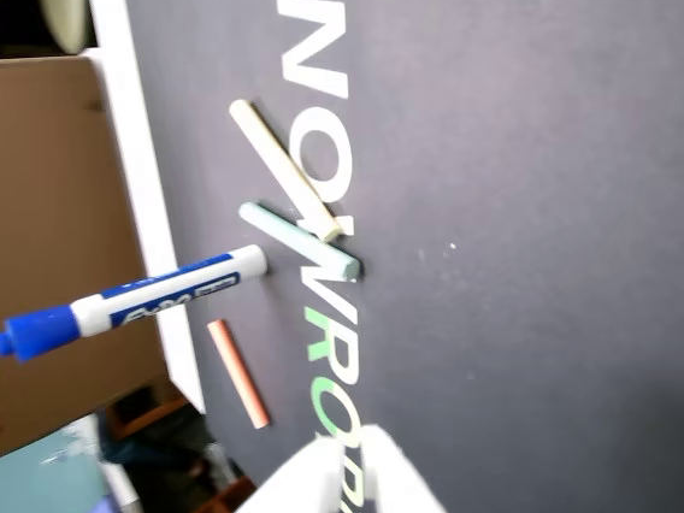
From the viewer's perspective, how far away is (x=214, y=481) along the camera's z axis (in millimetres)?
1867

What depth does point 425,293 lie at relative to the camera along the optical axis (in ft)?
0.499

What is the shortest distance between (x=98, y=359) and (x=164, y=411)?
128.0 cm

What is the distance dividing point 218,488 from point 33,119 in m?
1.893

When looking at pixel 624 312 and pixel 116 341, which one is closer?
pixel 624 312

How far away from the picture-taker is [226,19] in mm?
194

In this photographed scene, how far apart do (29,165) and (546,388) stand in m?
0.495

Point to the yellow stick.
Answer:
[279,167]

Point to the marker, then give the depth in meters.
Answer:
(133,305), 0.188 meters

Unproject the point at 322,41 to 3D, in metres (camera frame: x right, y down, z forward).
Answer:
(-0.007, -0.079, 0.153)

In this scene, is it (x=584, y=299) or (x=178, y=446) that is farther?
(x=178, y=446)

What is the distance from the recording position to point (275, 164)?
185 mm

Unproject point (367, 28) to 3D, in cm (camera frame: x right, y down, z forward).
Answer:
(0.8, -7.5, 13.7)

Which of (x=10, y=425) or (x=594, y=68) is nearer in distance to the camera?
(x=594, y=68)

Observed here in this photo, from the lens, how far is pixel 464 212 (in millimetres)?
131

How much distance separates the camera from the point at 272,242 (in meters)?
0.222

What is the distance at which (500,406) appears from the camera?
5.63 inches

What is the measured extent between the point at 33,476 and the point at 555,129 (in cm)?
300.8

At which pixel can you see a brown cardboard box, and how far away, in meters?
(36,220), 0.433 meters

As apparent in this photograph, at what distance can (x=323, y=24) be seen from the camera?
0.151 m
